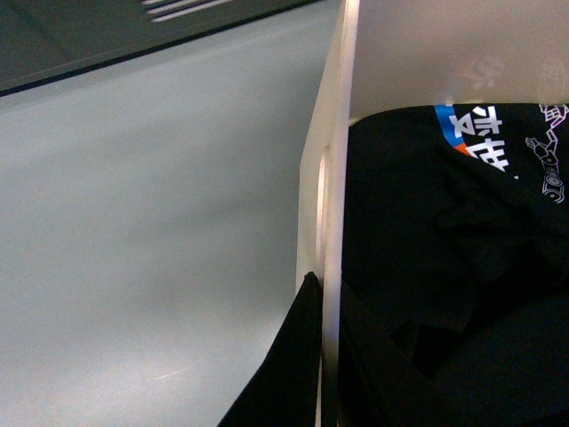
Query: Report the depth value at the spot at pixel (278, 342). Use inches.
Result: 2.7
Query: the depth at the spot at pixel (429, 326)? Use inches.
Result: 9.5
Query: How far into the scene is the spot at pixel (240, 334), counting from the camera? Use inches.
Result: 13.3
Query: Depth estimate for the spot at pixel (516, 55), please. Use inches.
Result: 8.5
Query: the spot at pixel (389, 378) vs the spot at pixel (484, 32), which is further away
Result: spot at pixel (484, 32)
